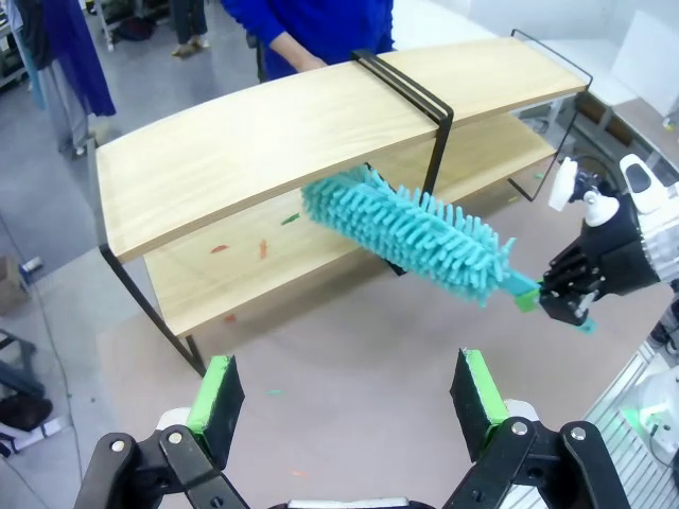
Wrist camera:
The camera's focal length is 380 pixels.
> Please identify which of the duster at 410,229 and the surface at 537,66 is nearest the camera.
the duster at 410,229
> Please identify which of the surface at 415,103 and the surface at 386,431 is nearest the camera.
the surface at 415,103
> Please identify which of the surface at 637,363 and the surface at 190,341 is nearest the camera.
the surface at 190,341
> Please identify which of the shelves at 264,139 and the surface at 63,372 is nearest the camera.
the shelves at 264,139
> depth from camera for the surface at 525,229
801 mm
